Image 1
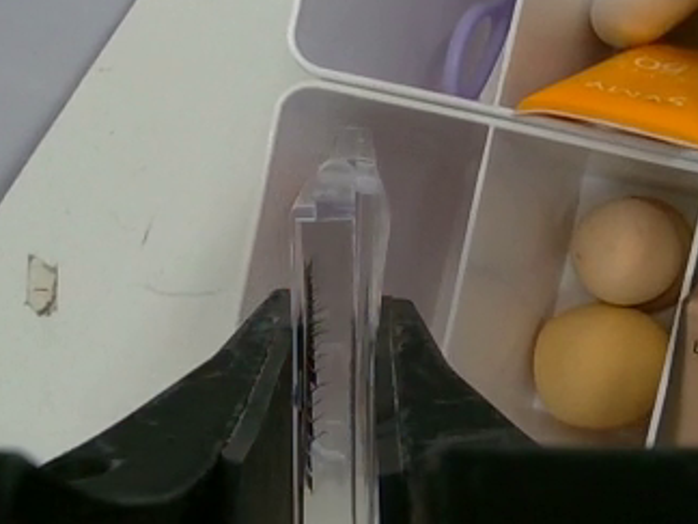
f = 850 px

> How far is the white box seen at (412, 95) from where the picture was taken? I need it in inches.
Around 7.9 inches.
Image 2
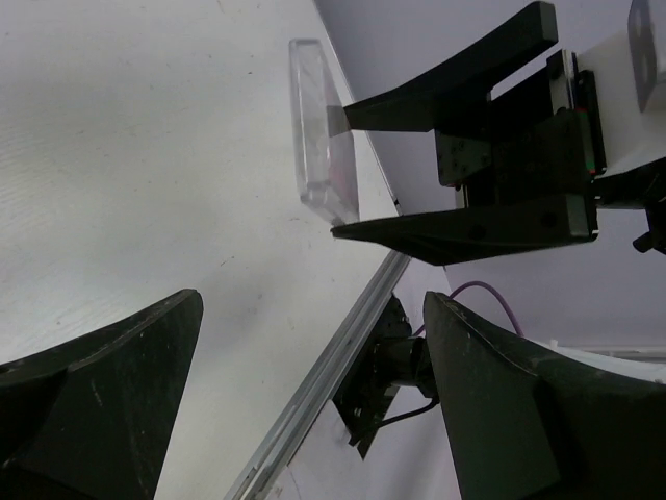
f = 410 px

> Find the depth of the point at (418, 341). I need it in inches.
Around 20.0 inches.
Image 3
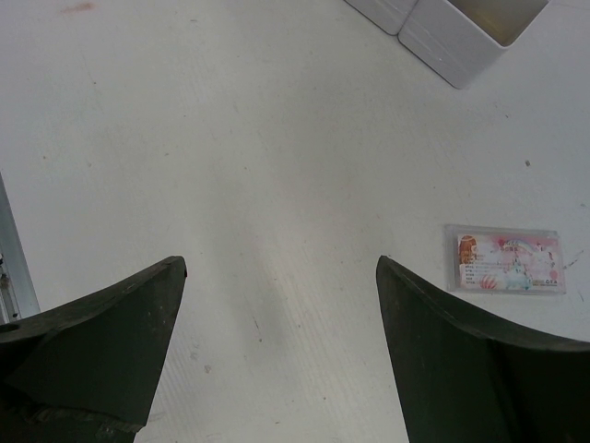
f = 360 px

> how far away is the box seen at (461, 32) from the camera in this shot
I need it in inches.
Around 13.0 inches.
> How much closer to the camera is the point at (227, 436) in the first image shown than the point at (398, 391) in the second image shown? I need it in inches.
20.2 inches.
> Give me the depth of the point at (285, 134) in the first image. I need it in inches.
Around 8.1 inches.
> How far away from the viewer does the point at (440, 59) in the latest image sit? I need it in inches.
Around 14.4 inches.
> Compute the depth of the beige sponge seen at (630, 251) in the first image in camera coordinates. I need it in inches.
Around 9.7 inches.
